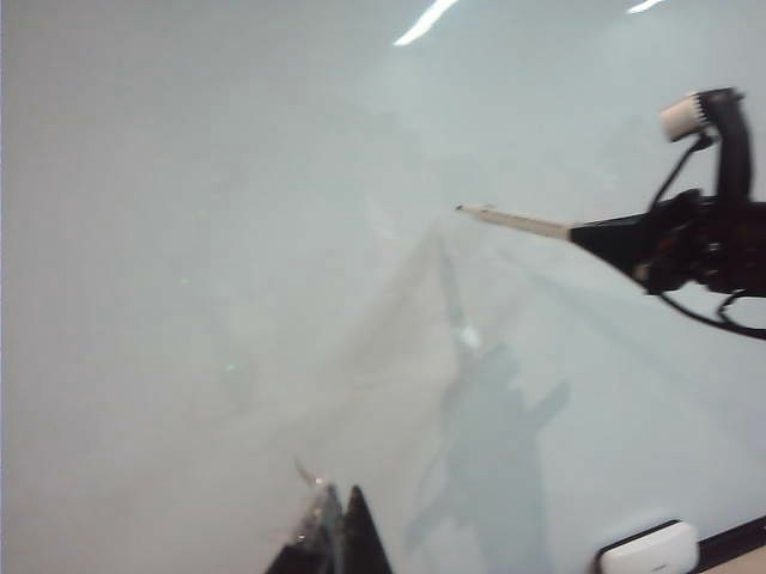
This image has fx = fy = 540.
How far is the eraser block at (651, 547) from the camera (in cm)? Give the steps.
Real size ~ 12.4 cm
Opposite edges: (603, 547), (699, 547)
Size in pixels = 699 - 603 = 96 px
Depth = focal length * real size / size in pixels = 540 * 12.4 / 96 = 69.8 cm
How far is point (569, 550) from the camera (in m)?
0.65
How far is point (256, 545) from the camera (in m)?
0.55
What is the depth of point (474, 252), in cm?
55.6
